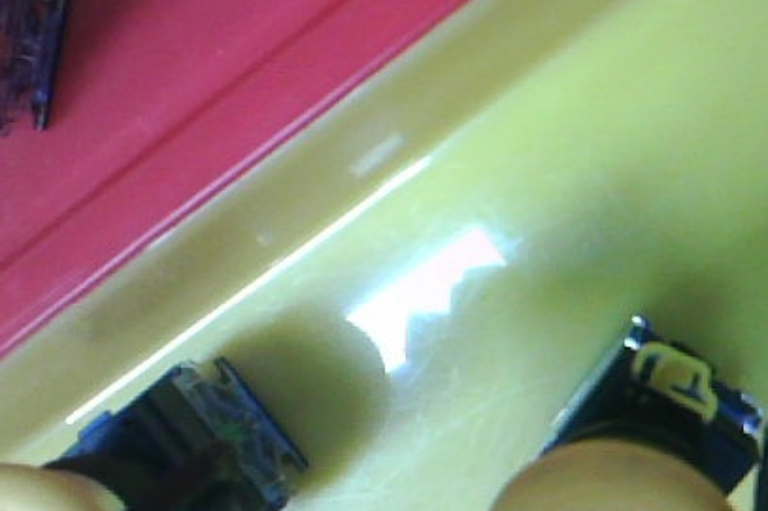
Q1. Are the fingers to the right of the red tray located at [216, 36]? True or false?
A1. true

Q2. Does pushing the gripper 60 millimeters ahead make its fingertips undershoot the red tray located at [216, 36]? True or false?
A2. true

